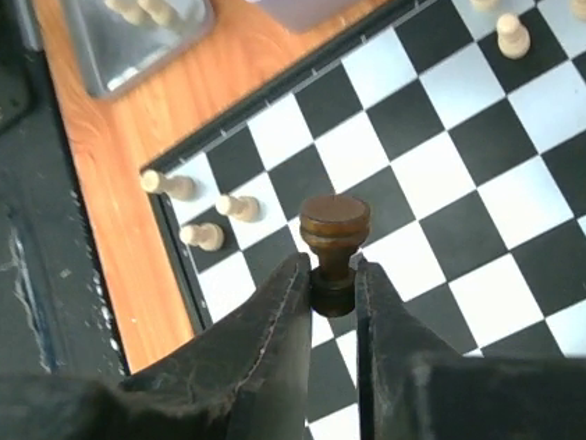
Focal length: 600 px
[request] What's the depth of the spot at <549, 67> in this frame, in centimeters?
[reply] 28.7cm
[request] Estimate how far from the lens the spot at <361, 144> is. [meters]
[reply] 0.335m
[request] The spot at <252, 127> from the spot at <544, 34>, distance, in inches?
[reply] 7.0in
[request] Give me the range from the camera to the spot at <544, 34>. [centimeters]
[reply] 29.0cm
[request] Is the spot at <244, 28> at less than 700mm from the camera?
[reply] Yes
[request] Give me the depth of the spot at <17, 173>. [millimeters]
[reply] 503mm
